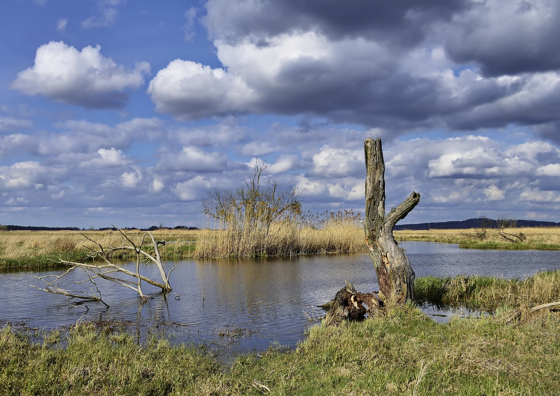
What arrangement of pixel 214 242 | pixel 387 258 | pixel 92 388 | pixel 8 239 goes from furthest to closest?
pixel 8 239 > pixel 214 242 > pixel 387 258 > pixel 92 388

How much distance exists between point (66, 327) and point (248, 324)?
4758 mm

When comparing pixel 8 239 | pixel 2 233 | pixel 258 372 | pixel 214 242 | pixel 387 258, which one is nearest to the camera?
pixel 258 372

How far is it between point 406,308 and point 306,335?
2.90 metres

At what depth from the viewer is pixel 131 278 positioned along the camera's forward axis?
21.8 meters

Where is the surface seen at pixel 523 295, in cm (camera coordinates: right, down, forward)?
(733, 293, 1354)

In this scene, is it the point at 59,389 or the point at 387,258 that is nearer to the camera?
the point at 59,389

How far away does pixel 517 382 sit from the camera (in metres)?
6.46

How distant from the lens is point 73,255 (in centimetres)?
2800

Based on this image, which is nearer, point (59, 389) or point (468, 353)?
point (59, 389)

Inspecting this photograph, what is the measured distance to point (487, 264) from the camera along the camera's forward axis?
2652cm

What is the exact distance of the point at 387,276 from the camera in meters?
12.8

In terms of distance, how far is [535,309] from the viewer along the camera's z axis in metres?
10.4

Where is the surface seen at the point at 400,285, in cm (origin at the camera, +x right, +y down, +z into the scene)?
(338, 248, 1257)

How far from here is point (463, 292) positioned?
15092 millimetres

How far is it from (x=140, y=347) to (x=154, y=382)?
206 cm

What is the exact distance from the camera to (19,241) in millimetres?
34877

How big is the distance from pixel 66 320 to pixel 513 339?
11352 mm

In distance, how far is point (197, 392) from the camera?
5.98 m

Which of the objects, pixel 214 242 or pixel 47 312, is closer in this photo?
pixel 47 312

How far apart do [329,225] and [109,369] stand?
32.9m

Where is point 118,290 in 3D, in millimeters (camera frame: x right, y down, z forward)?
(-6958, 3976, 18709)

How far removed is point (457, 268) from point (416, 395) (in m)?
20.5
